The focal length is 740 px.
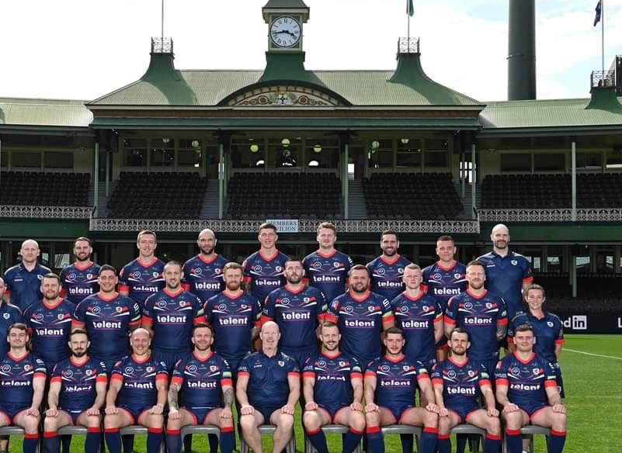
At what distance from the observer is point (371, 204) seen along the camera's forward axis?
3364 centimetres

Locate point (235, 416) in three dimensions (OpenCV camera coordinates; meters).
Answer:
(-1.03, 2.59, 10.02)

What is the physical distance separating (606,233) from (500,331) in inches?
1015

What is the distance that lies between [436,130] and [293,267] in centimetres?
2580

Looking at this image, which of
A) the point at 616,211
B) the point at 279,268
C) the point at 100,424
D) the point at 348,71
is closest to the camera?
the point at 100,424

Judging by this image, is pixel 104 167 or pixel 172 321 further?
pixel 104 167

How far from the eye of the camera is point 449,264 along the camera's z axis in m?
8.82

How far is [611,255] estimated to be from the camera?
114 ft

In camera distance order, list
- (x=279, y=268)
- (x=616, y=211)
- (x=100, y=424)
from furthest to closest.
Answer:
(x=616, y=211) → (x=279, y=268) → (x=100, y=424)

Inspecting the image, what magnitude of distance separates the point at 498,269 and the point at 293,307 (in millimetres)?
2534

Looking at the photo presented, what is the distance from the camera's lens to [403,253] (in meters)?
35.2

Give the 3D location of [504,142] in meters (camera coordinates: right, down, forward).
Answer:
(9.40, -4.10, 35.78)

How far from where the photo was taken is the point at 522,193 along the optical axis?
34.4 m

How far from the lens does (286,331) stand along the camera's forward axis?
8206 mm

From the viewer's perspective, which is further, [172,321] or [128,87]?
[128,87]

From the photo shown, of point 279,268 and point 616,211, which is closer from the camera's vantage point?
point 279,268

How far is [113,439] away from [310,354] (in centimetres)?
226

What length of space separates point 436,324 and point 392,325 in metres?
0.53

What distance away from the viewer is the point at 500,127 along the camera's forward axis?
3309 centimetres

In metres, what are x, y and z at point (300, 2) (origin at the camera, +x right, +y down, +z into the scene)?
(-0.51, -11.32, 37.11)

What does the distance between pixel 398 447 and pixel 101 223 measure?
81.1 feet

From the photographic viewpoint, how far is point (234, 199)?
33573 mm

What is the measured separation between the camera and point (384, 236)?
909 centimetres
